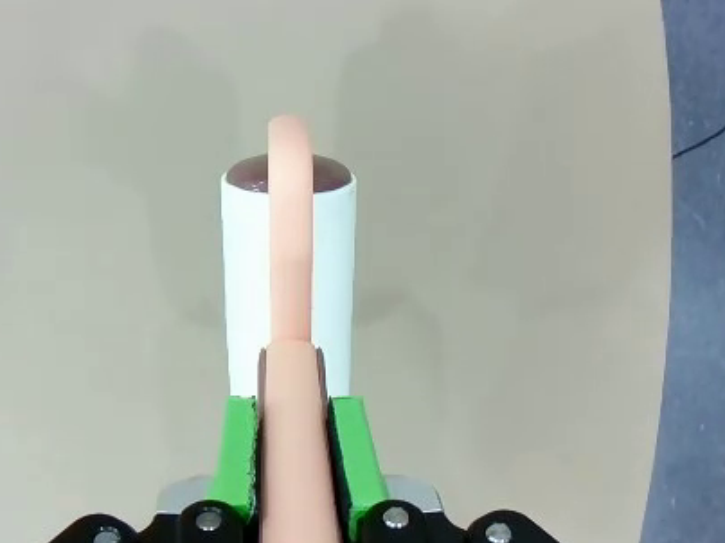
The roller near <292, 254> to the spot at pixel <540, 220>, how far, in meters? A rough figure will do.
approximately 0.19 meters
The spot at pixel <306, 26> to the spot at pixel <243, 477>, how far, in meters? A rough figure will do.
approximately 0.25 meters
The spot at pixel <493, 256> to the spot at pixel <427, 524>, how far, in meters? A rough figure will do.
approximately 0.23 meters
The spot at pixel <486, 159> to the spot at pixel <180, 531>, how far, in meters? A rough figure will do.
approximately 0.26 meters
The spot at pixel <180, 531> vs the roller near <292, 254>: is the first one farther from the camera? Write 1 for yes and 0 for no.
0
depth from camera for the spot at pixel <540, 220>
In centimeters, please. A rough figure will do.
approximately 32 centimeters
